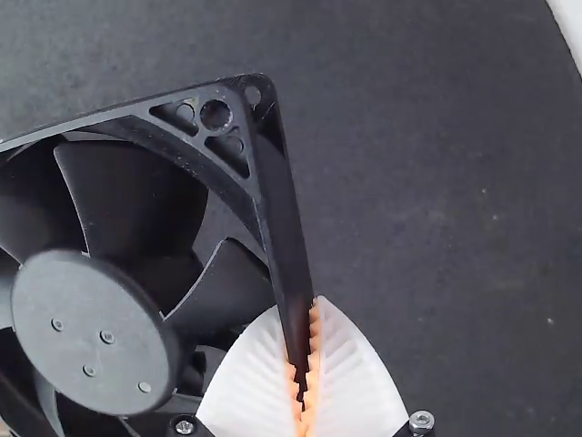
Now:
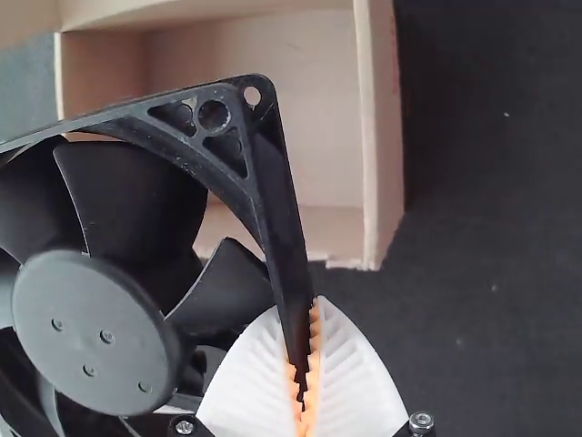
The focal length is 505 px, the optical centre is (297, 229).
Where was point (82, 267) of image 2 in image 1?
moved
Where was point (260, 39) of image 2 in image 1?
out of view
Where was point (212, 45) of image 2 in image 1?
out of view
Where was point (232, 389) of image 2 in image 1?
moved
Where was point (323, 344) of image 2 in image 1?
moved
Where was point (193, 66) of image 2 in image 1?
out of view
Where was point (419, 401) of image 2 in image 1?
out of view
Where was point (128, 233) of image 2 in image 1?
moved
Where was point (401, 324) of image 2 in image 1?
out of view
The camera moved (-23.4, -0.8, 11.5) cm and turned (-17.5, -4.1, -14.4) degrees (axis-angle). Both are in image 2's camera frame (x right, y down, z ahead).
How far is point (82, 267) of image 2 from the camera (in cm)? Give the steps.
Same point in image 1: it moved, so can't triangulate
Estimated depth ~ 12.7 cm
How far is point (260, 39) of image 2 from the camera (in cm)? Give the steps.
Same point in image 1: out of view, so can't triangulate
Estimated depth ~ 28.8 cm
